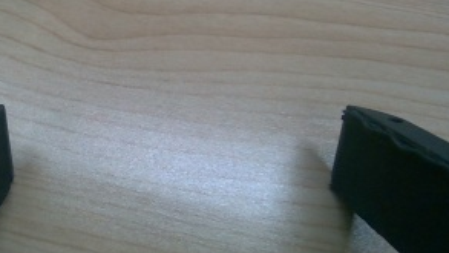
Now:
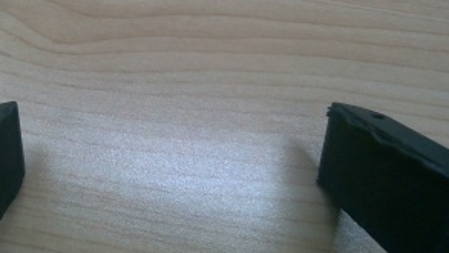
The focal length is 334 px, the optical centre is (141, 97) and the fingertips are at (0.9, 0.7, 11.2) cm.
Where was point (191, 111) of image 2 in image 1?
[229, 112]
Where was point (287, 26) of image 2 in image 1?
[323, 27]
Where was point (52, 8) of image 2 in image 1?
[86, 3]
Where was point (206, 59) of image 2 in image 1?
[243, 59]
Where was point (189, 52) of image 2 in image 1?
[226, 52]
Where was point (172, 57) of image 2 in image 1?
[209, 56]
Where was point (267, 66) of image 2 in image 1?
[303, 68]
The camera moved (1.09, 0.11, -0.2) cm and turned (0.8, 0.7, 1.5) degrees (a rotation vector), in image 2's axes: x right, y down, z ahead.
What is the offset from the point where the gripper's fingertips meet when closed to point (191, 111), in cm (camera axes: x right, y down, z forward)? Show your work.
In image 1: (229, 112)
Lens distortion: small
Without the rotation = (229, 112) rotated by (-0.8, -0.7, -1.5) degrees = (225, 114)
Disparity in x = 225 - 191 = 34 px
Pixels from centre = 225 - 141 = 84 px
Depth = (focal length × move right - pixels from centre × move ahead) / disparity = (334 × 1.09 - 84 × (-0.2)) / 34 = (364.06 - (-16.8)) / 34 = 380.86 / 34 = 11.2 cm
Right of the camera = (x - centre x) × depth / focal length = (191 - 141) × 11.2 / 334 = 1.7 cm
Down from the camera = (y - centre y) × depth / focal length = (111 - 97) × 11.2 / 334 = 0.5 cm
Offset = (right, down, depth) - fingertips = (1.7, 0.5, 11.2) - (0.9, 0.7, 11.2) = (0.8, -0.2, 0.0) cm
Between the fingers? yes
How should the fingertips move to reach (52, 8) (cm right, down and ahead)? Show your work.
In image 1: (86, 3)
Lens distortion: small
Without the rotation = (86, 3) rotated by (-0.8, -0.7, -1.5) degrees = (80, 9)
Disparity in x = 80 - 52 = 28 px
Pixels from centre = 80 - 141 = -61 px
Depth = (focal length × move right - pixels from centre × move ahead) / disparity = (334 × 1.09 - (-61) × (-0.2)) / 28 = (364.06 - 12.2) / 28 = 351.86 / 28 = 12.6 cm
Right of the camera = (x - centre x) × depth / focal length = (52 - 141) × 12.6 / 334 = -3.4 cm
Down from the camera = (y - centre y) × depth / focal length = (8 - 97) × 12.6 / 334 = -3.4 cm
Offset = (right, down, depth) - fingertips = (-3.4, -3.4, 12.6) - (0.9, 0.7, 11.2) = (-4.3, -4.1, 1.4) cm
Between the fingers? no
